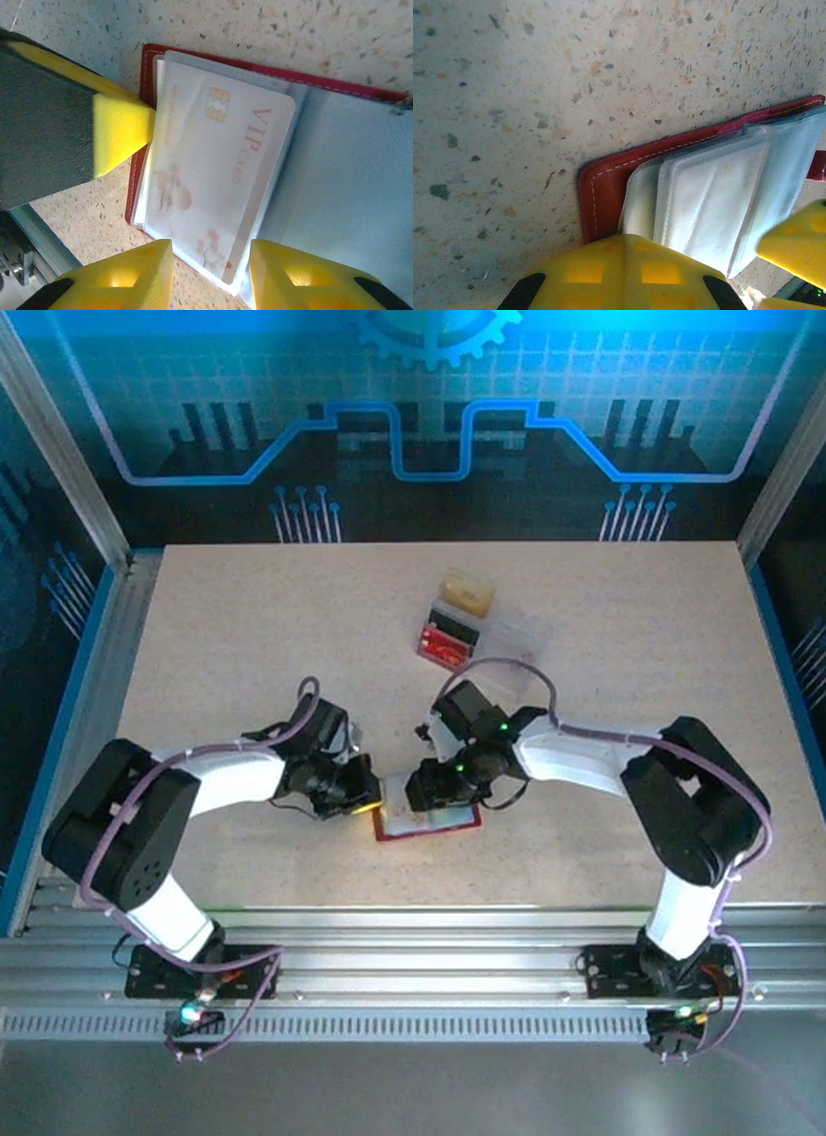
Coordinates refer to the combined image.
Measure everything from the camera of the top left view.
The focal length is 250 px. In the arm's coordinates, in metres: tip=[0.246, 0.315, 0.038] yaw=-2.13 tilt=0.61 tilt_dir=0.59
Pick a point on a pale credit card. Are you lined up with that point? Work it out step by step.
Pale credit card: pixel (216, 162)
Going straight down, the gripper lands at: (228, 235)
Error right in the image ≈ -0.006 m
Error up in the image ≈ 0.030 m
Image right, in the arm's axes = (cos(yaw), sin(yaw)) = (cos(-2.13), sin(-2.13)) = (-0.531, -0.848)
Image up, in the arm's axes = (-sin(yaw), cos(yaw)) = (0.848, -0.531)
Move = error right × image right + error up × image up = -0.006 × (-0.531, -0.848) + 0.030 × (0.848, -0.531) = (0.029, -0.011) m
New position = tip + move = (0.246, 0.315) + (0.029, -0.011) = (0.275, 0.304) m
Length of the move = √(0.029² + (-0.011)²) = 0.031 m
Lined up (within 0.02 m)? 0.031 ≥ 0.02, so no
